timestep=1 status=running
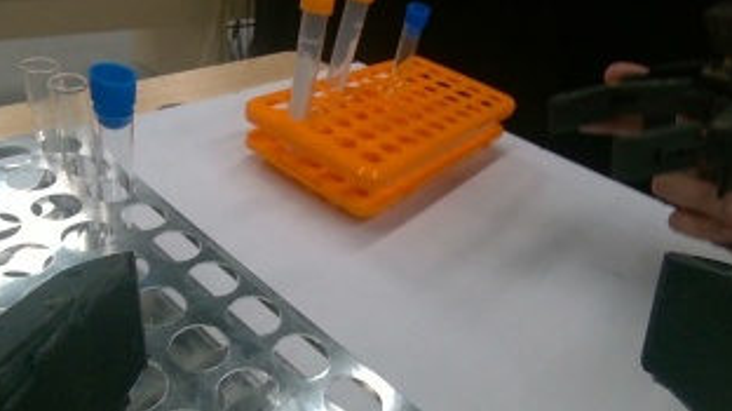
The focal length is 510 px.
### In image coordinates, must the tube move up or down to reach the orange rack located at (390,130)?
down

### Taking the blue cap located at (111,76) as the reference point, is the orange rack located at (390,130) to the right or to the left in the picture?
right

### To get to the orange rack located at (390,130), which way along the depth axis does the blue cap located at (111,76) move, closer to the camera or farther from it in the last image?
farther

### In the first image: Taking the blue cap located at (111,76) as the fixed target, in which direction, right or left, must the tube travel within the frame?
left

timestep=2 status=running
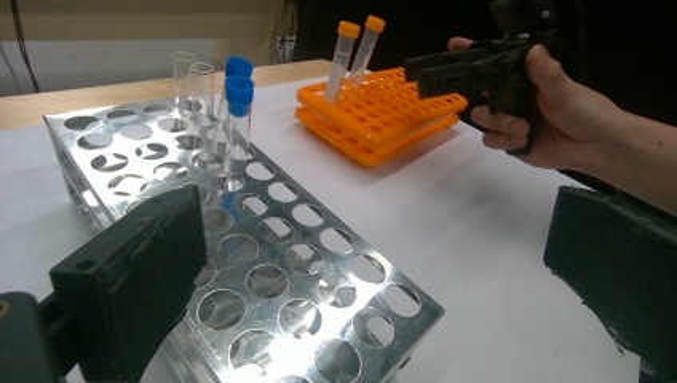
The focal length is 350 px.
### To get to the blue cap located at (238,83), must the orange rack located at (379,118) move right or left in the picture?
left

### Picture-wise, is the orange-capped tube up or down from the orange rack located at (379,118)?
up

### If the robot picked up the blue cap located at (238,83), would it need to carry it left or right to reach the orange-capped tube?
right

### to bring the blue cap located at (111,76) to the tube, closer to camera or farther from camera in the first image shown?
farther

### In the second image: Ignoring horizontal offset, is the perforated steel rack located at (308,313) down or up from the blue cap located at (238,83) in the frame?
down

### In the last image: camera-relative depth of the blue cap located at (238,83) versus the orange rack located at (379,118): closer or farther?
closer

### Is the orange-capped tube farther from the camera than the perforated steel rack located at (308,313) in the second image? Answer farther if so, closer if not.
farther

